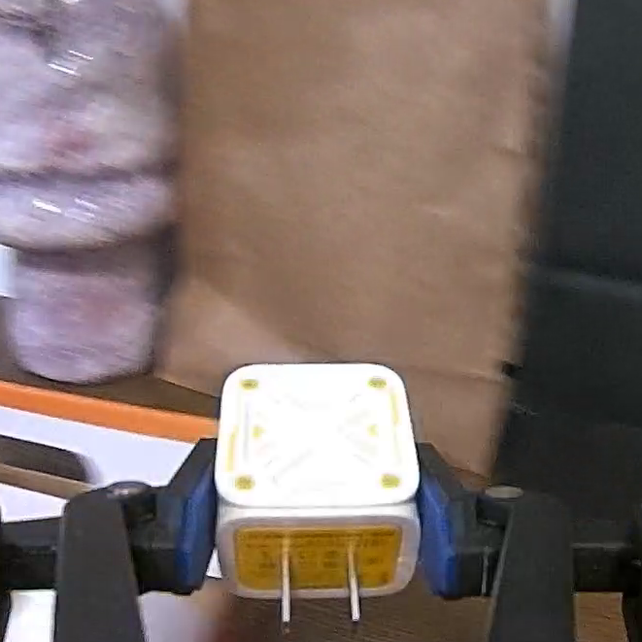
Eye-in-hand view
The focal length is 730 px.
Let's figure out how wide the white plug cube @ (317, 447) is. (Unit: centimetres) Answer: approx. 3.3 cm
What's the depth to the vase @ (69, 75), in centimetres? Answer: approx. 36.3 cm
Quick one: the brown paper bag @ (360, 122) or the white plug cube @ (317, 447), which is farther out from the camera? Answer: the brown paper bag
